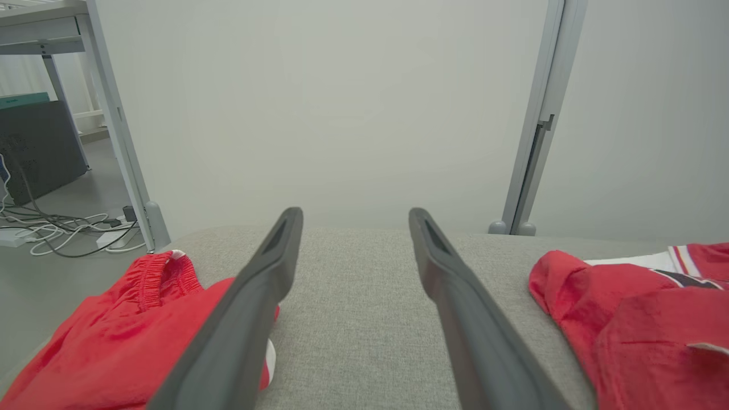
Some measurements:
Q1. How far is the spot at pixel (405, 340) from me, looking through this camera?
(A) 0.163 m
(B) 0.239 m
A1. B

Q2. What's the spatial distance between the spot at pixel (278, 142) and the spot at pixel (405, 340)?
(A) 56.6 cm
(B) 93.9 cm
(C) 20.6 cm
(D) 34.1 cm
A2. A

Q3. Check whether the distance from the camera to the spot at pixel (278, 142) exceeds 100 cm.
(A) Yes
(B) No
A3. B

